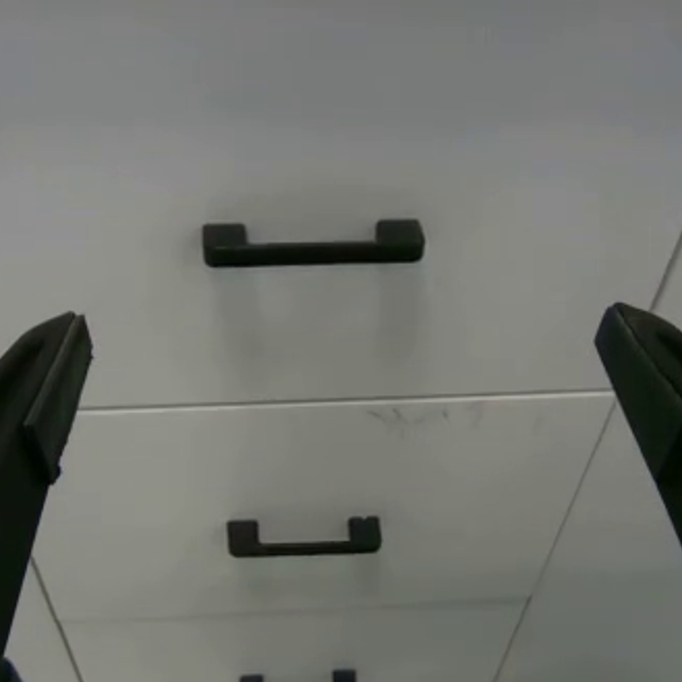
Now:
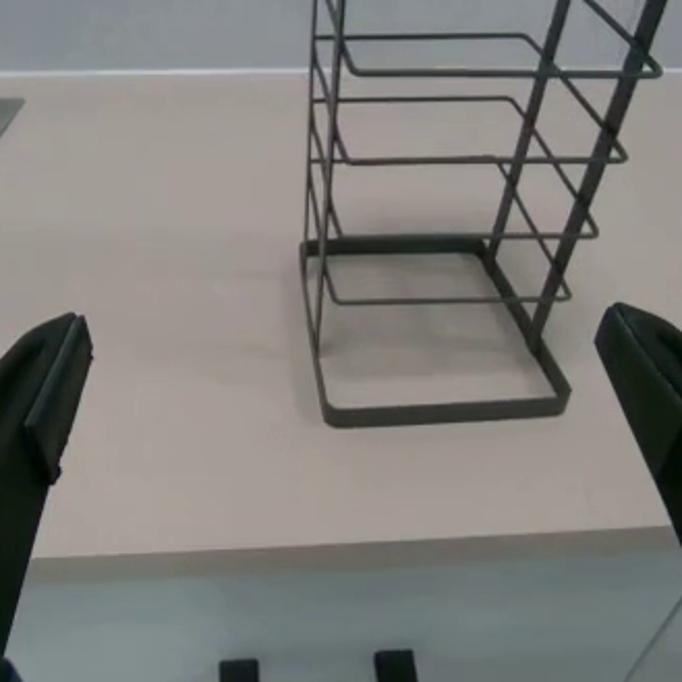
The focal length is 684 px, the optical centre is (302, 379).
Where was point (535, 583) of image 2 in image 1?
[552, 30]
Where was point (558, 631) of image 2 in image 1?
[578, 141]
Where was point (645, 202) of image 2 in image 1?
out of view
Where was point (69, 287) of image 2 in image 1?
out of view
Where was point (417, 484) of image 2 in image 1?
out of view
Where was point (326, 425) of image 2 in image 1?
out of view
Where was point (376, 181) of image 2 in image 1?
out of view
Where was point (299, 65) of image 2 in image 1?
out of view
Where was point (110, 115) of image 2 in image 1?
out of view
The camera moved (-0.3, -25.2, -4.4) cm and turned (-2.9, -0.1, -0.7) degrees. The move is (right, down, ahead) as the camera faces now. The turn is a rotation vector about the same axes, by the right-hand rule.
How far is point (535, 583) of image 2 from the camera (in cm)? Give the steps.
In image 1: (552, 30)
Lens distortion: small
Without the rotation = (552, 30) rotated by (2.9, 0.1, 0.7) degrees = (565, -12)
Parallax in y = -12 − 583 = -595 px
Pixels from centre = -12 − 379 = -391 px
Depth = (focal length × move down − pixels from centre × move ahead) ÷ parallax = (684 × (-25.2) − (-391) × (-4.4)) ÷ (-595) = (-17236.8 − 1720.4) ÷ (-595) = -18957.2 ÷ (-595) = 31.9 cm
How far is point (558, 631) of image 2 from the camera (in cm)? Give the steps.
In image 1: (578, 141)
Lens distortion: small
Without the rotation = (578, 141) rotated by (2.9, 0.1, 0.7) degrees = (588, 105)
Parallax in y = 105 − 631 = -526 px
Pixels from centre = 105 − 379 = -274 px
Depth = (focal length × move down − pixels from centre × move ahead) ÷ parallax = (684 × (-25.2) − (-274) × (-4.4)) ÷ (-526) = (-17236.8 − 1205.6) ÷ (-526) = -18442.4 ÷ (-526) = 35.1 cm
